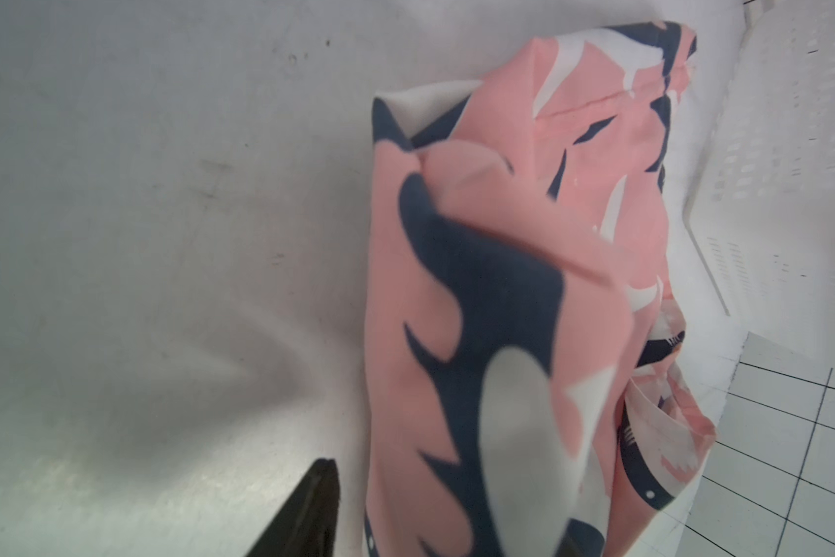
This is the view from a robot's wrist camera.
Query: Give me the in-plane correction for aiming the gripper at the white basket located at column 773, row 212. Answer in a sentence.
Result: Aligning the claw with the white basket located at column 773, row 212 in the gripper's own frame takes 26.0 cm right and 2.5 cm up.
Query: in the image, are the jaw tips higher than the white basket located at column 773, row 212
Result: No.
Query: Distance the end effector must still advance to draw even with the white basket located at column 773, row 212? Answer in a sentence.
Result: The axial distance from the jaws to the white basket located at column 773, row 212 is 15.9 cm.
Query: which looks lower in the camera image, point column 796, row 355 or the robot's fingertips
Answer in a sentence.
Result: In the camera image, the robot's fingertips appear lower than point column 796, row 355.
